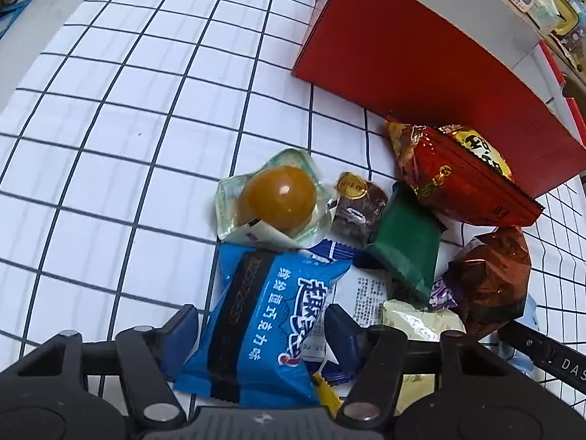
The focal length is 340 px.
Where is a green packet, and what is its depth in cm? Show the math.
Position in the image: (259, 234)
Edge pixels: (216, 190), (335, 205)
Apparent size = √((335 - 216)² + (205 - 190)²) = 120 px
True size ≈ 6.7 cm
Depth = focal length · true size / apparent size = 340 · 6.7 / 120 = 19.0 cm
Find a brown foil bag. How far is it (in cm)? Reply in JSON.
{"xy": [486, 277], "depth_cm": 16.7}
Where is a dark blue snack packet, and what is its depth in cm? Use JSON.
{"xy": [246, 361], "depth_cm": 13.6}
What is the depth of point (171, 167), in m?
0.20
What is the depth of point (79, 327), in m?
0.15
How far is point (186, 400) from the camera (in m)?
0.15
